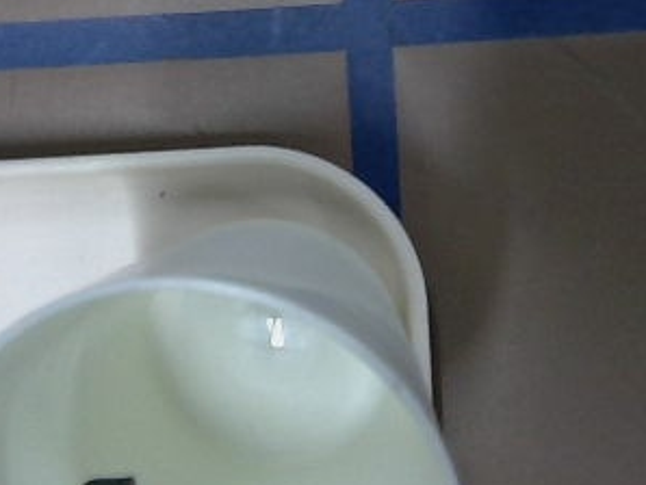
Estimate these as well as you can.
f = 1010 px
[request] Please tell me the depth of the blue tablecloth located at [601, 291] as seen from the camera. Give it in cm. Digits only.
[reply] No blue tablecloth in this image
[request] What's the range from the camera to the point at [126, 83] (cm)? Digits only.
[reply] 21.3
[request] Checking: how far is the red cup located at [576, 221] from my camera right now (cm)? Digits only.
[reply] Can't see any red cup
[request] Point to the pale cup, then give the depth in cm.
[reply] [217, 416], 22.8 cm
